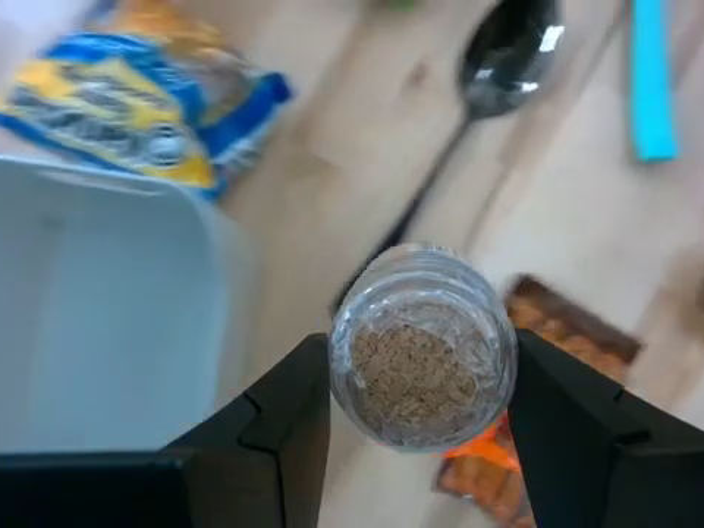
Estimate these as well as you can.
I want the one farther from the camera, the spot at column 474, row 389 or the spot at column 643, row 87.
a) the spot at column 474, row 389
b) the spot at column 643, row 87

b) the spot at column 643, row 87

Tell which is farther away: the spot at column 28, row 55 or the spot at column 134, row 63.
a) the spot at column 28, row 55
b) the spot at column 134, row 63

a) the spot at column 28, row 55

Using depth, how far is the spot at column 121, row 431 from the spot at column 643, row 87?
a) 0.35 m
b) 0.20 m
c) 0.60 m
d) 0.12 m

a) 0.35 m

Which is farther out, the spot at column 121, row 431 or the spot at column 515, row 371?
a) the spot at column 121, row 431
b) the spot at column 515, row 371

a) the spot at column 121, row 431

What's the z-distance of the spot at column 31, row 170 from the camera?
a) 0.05 m
b) 0.22 m
c) 0.09 m
d) 0.14 m

b) 0.22 m

